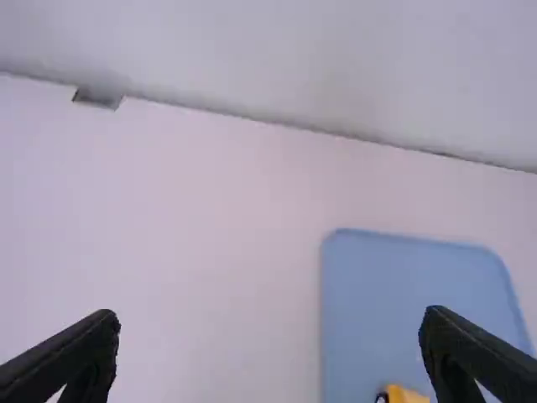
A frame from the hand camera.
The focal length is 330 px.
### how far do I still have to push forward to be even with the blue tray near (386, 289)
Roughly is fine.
10 in forward.

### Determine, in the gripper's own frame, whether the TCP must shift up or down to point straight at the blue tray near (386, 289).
Move down.

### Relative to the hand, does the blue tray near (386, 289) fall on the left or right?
Right, that's it.

